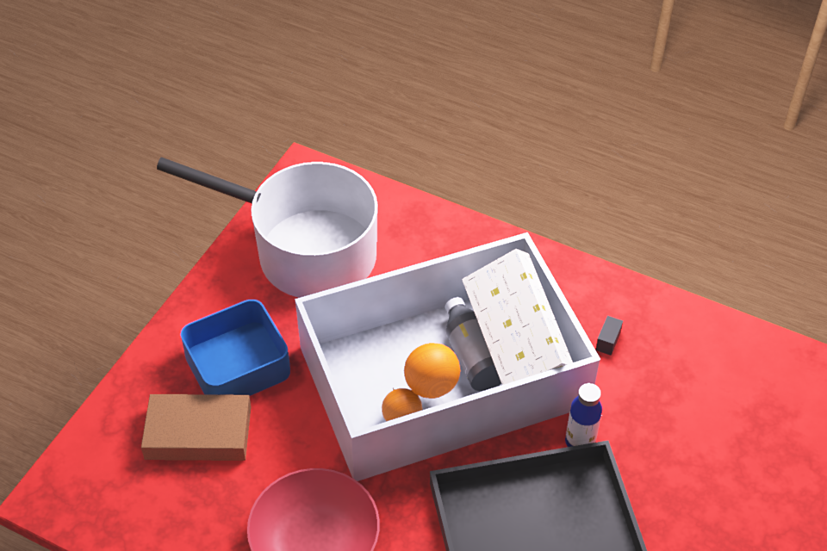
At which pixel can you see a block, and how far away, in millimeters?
(609, 335), 2025 millimeters

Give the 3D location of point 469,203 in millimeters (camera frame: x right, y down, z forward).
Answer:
(135, -172, 3120)

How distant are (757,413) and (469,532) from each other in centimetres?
48.5

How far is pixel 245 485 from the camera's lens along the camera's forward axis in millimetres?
1887

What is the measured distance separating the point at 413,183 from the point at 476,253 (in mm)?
1161

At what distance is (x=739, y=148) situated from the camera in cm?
324.3

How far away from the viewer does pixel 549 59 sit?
3.448m

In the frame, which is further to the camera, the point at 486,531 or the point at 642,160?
the point at 642,160

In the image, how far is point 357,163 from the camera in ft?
10.510

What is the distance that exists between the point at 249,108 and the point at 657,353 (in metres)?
1.607

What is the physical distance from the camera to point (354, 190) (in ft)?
7.076

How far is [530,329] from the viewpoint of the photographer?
1901 millimetres

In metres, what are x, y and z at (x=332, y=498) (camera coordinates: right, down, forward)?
(-0.115, 0.319, 1.862)

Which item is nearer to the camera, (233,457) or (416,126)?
(233,457)

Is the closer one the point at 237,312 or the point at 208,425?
the point at 208,425

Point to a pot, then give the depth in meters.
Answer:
[305, 224], 2.203 meters

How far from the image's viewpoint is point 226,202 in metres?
3.117

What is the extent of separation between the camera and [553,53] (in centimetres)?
346.4

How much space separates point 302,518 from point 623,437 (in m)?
0.490
